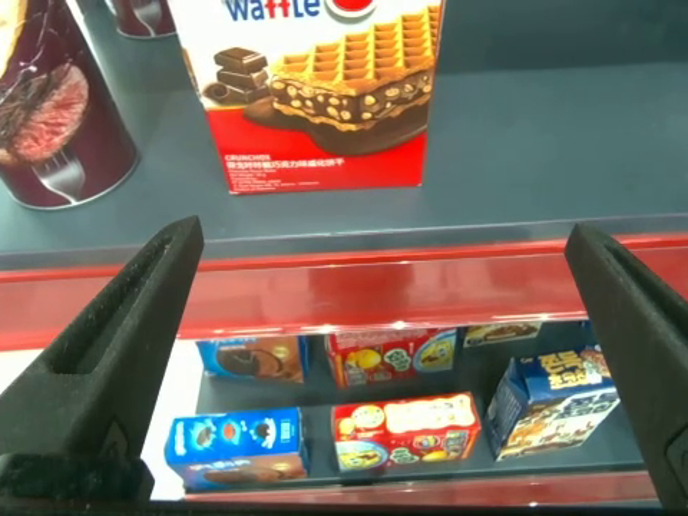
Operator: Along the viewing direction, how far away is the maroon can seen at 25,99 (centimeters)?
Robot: 19.7 cm.
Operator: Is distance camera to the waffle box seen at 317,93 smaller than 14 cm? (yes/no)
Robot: No.
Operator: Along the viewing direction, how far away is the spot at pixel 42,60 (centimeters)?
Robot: 19.2 cm.
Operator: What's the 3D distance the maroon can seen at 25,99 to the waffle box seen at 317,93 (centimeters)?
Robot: 12.4 cm.
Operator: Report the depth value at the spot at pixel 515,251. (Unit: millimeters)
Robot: 210 mm.
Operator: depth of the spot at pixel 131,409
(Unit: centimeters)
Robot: 8.5 cm.
